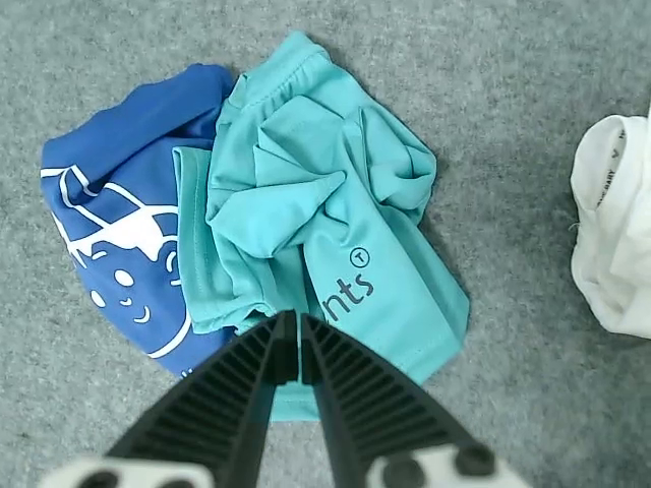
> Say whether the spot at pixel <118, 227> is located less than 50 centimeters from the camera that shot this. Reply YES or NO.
YES
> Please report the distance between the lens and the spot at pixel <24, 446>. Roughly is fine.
It's about 32 centimeters away.
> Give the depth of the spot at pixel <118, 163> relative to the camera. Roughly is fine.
The camera is 26 centimeters from the spot at pixel <118, 163>.
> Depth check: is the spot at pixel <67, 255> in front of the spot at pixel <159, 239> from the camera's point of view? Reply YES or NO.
NO
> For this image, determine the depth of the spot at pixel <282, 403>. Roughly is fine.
I'd say 27 centimeters.
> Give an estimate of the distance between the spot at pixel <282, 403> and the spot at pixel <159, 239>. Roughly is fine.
It comes to 12 centimeters.
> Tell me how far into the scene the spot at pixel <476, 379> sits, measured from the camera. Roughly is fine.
Its depth is about 27 centimeters.
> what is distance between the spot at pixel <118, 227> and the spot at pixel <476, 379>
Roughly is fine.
Close to 22 centimeters.
